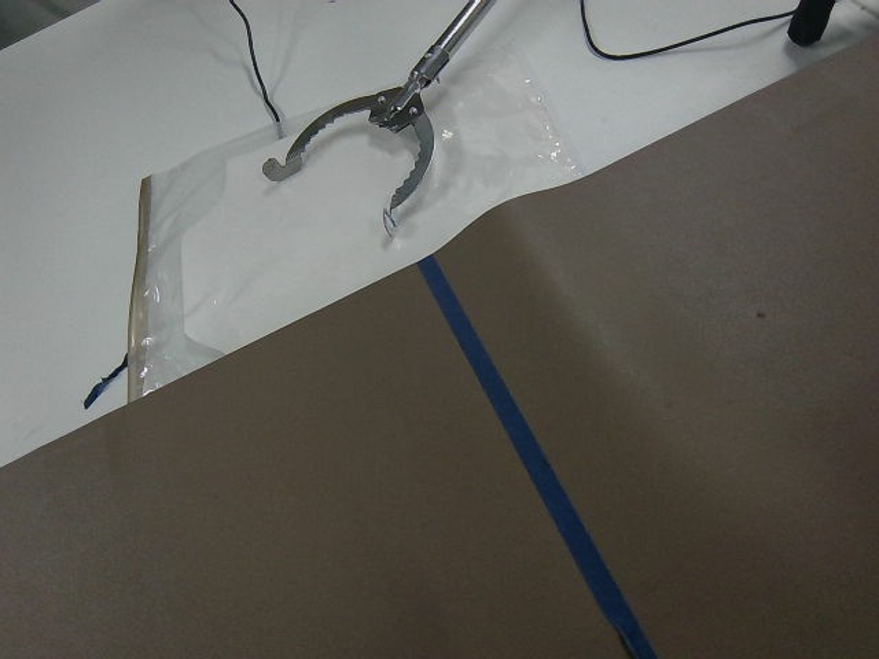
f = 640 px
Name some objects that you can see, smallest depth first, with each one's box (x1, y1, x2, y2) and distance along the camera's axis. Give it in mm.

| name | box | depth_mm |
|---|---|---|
| blue tape strip | [419, 257, 657, 659] | 256 |
| brown paper sheet | [0, 40, 879, 659] | 292 |
| clear plastic bag | [129, 51, 580, 400] | 524 |

